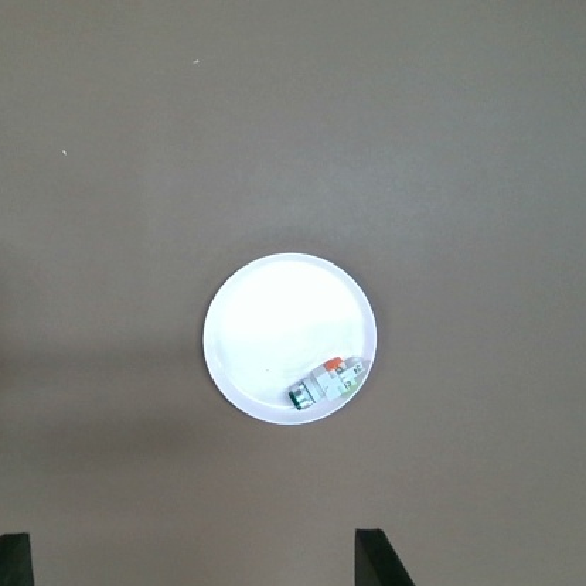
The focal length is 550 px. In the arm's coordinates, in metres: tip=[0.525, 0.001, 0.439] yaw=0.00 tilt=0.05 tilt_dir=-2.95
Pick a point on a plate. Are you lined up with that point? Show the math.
Plate: at (290, 312)
Spot straight below the gripper: (237, 345)
Offset right in the picture ≈ 0.058 m
Offset up in the picture ≈ 0.036 m
Picture right, in the arm's axes = (cos(yaw), sin(yaw)) = (cos(0.00), sin(0.00)) = (1.000, 0.000)
Picture up, in the arm's axes = (-sin(yaw), cos(yaw)) = (0.000, 1.000)
Move = offset right × picture right + offset up × picture up = 0.058 × (1.000, 0.000) + 0.036 × (0.000, 1.000) = (0.058, 0.036) m
New position = tip + move = (0.525, 0.001) + (0.058, 0.036) = (0.583, 0.037) m
Distance to move = √(0.058² + 0.036²) = 0.068 m
Lined up (within 0.02 m)? 0.068 ≥ 0.02, so no
